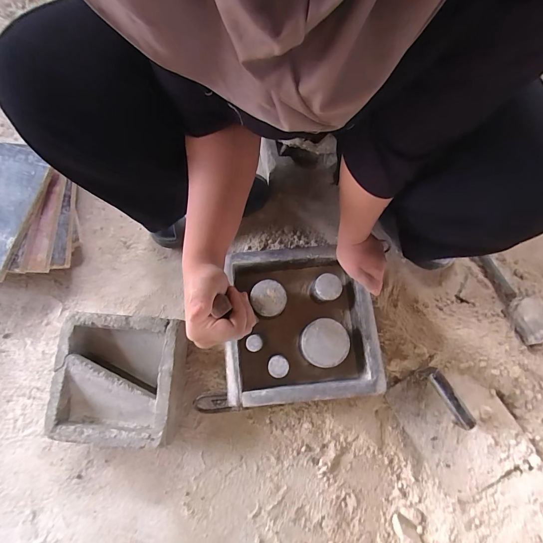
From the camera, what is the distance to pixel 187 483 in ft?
1.83

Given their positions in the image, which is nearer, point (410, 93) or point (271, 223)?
point (410, 93)

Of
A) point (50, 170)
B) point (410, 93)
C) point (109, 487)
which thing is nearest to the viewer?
point (410, 93)

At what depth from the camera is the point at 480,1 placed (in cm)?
17.2

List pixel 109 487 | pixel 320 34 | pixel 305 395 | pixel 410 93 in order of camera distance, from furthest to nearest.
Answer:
pixel 109 487, pixel 305 395, pixel 410 93, pixel 320 34

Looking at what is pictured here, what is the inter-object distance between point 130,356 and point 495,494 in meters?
0.65

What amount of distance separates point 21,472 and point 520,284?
0.99m

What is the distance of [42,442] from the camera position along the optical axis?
569mm

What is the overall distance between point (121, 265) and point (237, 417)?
0.38m

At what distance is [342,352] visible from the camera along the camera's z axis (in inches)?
19.65

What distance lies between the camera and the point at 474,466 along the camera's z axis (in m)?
0.54

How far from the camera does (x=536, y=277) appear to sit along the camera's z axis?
0.66m

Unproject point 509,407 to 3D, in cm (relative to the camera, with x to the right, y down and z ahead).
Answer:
(41.7, 23.8, 56.5)

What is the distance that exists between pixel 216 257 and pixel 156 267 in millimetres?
367

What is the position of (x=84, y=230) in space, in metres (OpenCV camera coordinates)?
(-0.382, -0.083, 0.661)

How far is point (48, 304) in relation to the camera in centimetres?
64.1

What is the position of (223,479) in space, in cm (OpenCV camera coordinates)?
(-8.3, 36.4, 56.4)

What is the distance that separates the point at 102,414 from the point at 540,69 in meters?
0.67

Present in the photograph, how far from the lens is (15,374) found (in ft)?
1.95

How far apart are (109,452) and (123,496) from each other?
7.5 centimetres

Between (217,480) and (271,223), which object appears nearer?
(217,480)

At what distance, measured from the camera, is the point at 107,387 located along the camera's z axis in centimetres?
51.7

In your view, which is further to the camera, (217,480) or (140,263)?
(140,263)
